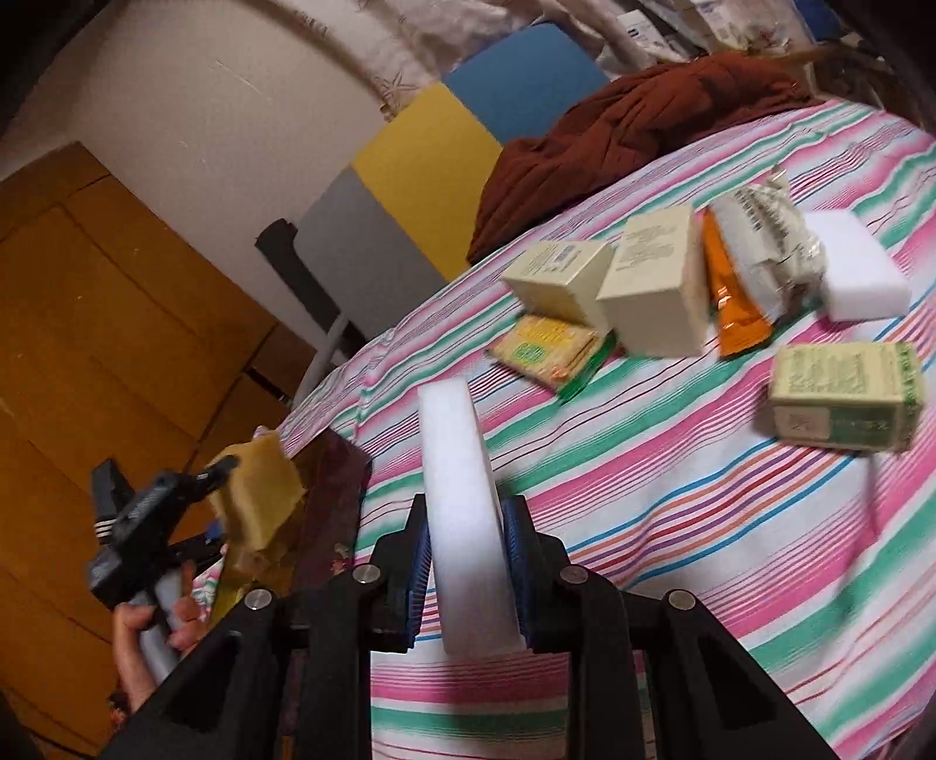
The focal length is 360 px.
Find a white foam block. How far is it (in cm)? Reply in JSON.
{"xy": [463, 507], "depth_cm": 10.8}
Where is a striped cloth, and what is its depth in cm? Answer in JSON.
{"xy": [661, 484], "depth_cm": 14.8}
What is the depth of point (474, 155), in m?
0.77
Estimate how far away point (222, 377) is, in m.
1.17
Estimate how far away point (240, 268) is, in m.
1.32
